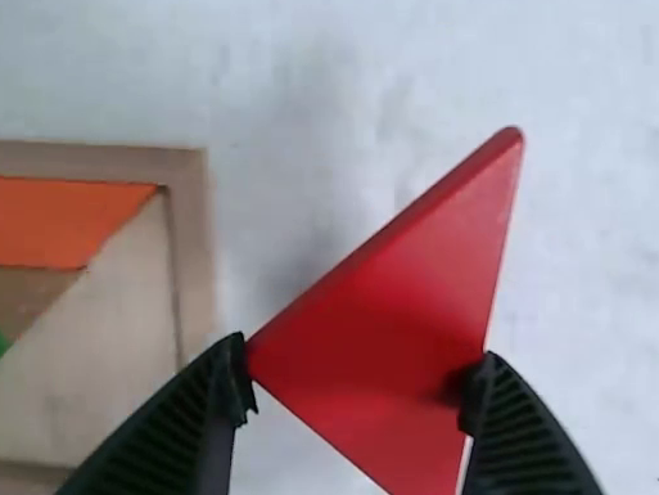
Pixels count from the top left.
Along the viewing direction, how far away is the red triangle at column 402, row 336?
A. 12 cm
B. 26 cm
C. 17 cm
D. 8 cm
A
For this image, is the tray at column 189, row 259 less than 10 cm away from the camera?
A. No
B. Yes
A
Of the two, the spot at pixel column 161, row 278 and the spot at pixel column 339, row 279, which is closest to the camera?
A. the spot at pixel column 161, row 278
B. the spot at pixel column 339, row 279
B
